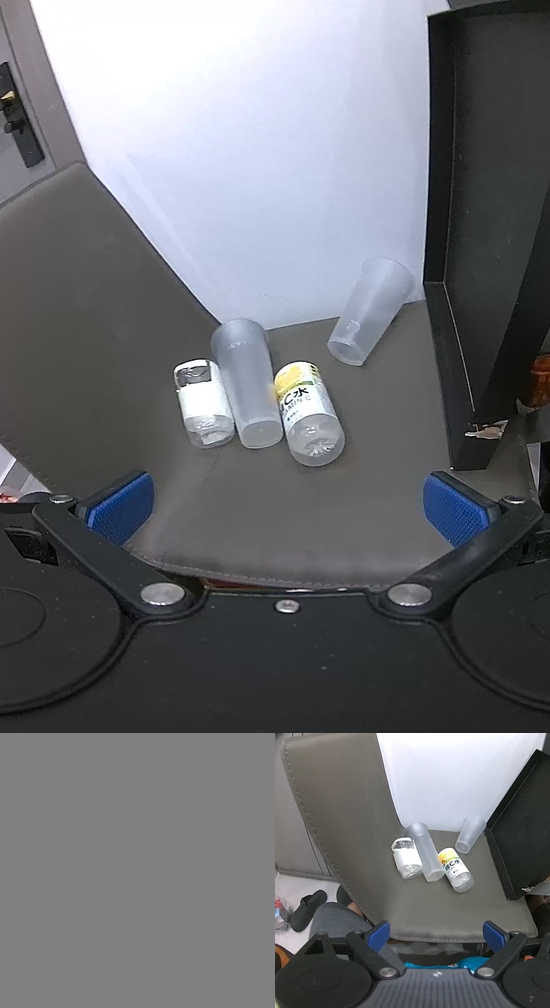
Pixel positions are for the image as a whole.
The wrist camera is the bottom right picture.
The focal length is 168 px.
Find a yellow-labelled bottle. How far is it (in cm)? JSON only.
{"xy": [455, 869], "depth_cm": 44.0}
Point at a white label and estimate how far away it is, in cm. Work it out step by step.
Location: (406, 860)
Edges: (394, 859), (419, 855)
Apparent size = sqrt((419 - 394)**2 + (859 - 855)**2) = 25 px
Physical size ~ 6.7 cm
Distance = focal length * physical size / apparent size = 168 * 6.7 / 25 = 45.0 cm
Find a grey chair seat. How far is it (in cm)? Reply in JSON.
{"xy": [461, 913], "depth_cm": 42.0}
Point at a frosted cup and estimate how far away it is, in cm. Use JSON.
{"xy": [426, 855], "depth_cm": 46.3}
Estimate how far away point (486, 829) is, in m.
0.639
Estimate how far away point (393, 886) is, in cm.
41.7
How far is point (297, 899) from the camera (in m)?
0.735
